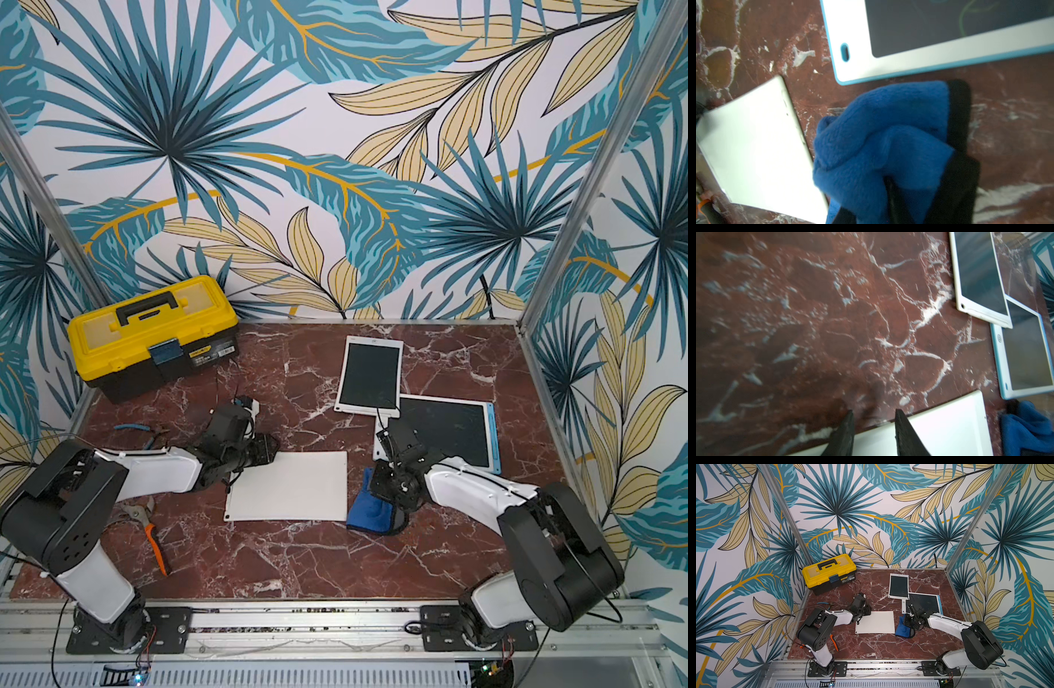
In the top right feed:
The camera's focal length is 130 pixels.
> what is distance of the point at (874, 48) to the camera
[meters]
The depth is 0.073 m.
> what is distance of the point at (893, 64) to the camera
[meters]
The depth is 0.071 m.
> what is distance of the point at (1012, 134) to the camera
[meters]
The depth is 0.064 m.
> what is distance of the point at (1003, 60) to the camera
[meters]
The depth is 0.058 m.
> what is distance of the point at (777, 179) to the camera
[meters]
The depth is 0.160 m.
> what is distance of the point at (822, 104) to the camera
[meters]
The depth is 0.104 m.
